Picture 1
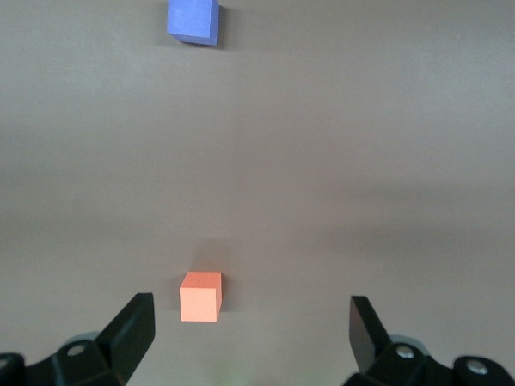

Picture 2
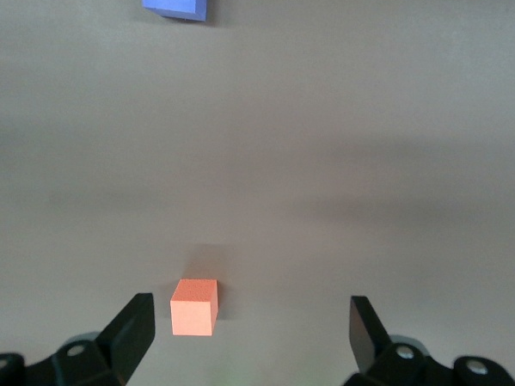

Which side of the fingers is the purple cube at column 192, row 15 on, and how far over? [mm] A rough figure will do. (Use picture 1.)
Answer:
105 mm to the left.
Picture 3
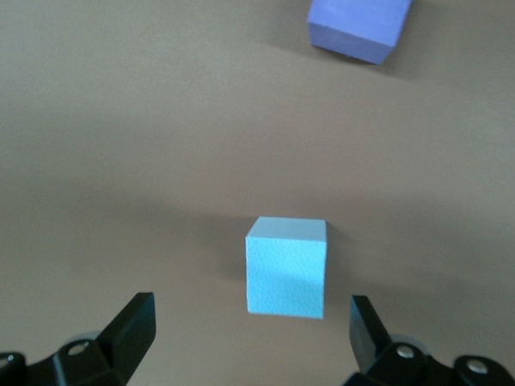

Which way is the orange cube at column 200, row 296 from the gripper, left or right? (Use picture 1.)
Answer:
Left, no doubt.
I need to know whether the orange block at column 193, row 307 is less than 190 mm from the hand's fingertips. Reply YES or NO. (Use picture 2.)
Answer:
NO.
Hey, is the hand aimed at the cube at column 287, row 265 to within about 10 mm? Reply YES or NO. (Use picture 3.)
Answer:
NO.
